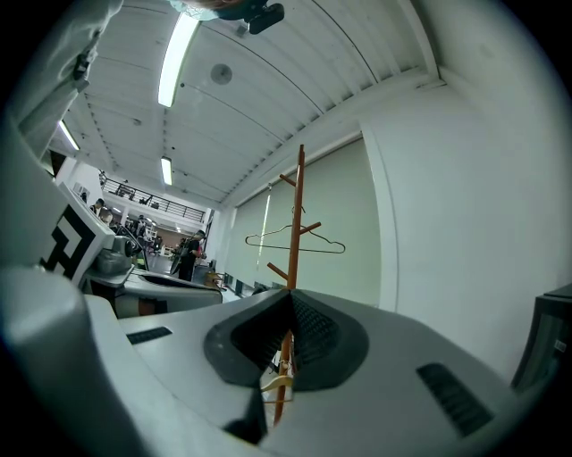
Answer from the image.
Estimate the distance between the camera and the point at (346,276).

approx. 1.03 m

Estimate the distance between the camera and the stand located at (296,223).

approx. 0.52 m

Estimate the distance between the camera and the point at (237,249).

approx. 2.99 m

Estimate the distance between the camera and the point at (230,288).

approx. 2.91 m

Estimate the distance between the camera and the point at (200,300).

approx. 0.11 m

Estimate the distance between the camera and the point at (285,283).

approx. 1.53 m

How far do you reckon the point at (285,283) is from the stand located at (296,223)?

approx. 1.25 m

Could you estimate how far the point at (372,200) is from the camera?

approx. 1.05 m

